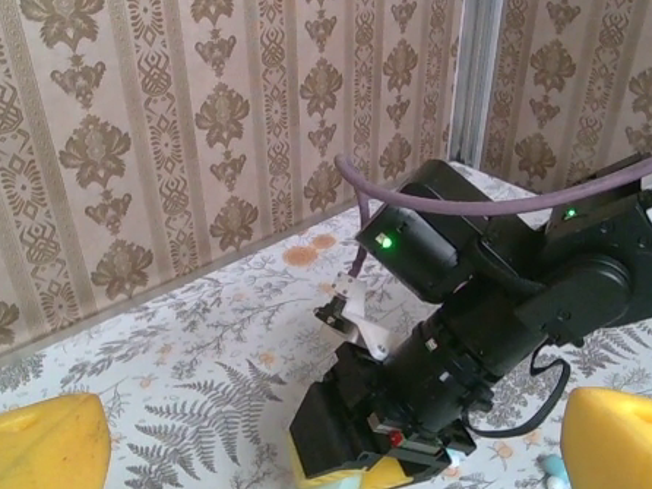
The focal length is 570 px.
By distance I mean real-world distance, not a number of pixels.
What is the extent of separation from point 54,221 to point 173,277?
0.158 meters

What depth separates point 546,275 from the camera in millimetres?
290

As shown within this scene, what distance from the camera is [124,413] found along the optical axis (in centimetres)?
48.0

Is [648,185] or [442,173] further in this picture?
[442,173]

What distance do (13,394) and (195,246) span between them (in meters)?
0.242

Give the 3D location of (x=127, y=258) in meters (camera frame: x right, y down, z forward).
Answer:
(-0.213, 0.015, 0.613)

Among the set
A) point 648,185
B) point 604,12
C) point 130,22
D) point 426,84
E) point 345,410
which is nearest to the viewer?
point 648,185

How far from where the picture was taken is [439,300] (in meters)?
0.340

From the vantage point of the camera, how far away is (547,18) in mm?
747

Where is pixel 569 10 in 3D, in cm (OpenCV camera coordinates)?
(31.7, -30.3, 72.0)

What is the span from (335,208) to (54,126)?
389mm

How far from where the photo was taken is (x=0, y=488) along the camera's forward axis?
0.214ft

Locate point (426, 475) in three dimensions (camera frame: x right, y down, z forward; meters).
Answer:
(0.065, 0.150, 0.381)

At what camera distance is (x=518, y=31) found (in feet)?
2.579

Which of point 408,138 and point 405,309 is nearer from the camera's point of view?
point 405,309

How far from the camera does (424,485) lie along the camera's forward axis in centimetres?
42.6

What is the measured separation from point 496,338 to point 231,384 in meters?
0.265

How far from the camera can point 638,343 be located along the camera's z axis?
0.546 meters

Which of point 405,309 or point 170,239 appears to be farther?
point 170,239

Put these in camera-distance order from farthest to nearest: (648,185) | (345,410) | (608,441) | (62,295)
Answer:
(62,295) → (345,410) → (648,185) → (608,441)

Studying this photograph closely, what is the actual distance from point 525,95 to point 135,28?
1.833 feet

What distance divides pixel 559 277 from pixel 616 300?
0.027 metres

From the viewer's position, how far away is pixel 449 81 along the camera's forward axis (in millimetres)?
852
